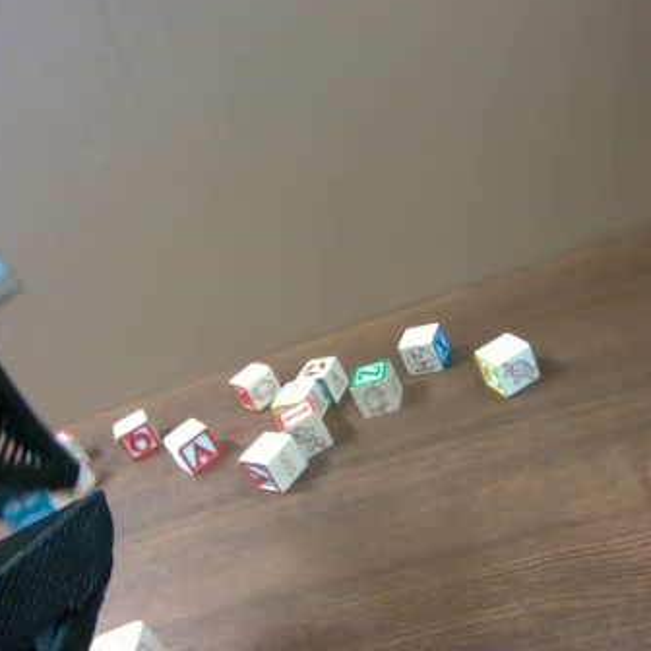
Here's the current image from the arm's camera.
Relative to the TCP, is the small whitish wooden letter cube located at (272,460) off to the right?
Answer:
no
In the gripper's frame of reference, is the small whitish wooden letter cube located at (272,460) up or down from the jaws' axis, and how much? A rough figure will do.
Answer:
21 cm down
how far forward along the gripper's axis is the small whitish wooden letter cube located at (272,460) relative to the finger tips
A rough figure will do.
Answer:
approx. 28 cm
